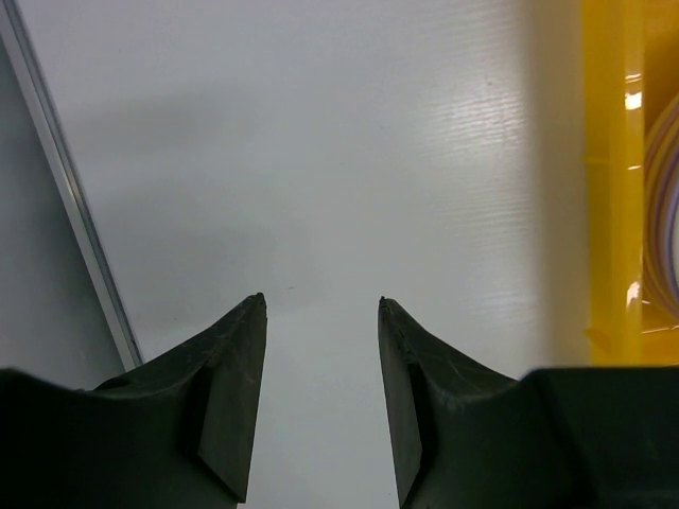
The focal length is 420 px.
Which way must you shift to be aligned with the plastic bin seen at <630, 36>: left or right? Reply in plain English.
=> Compared with the jaws, the plastic bin seen at <630, 36> is off to the right.
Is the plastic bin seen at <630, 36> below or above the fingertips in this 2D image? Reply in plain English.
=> The plastic bin seen at <630, 36> appears above the fingertips in the 2D image.
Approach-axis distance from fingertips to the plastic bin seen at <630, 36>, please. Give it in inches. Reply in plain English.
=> To be level with the plastic bin seen at <630, 36>, the gripper must still advance 5 in.
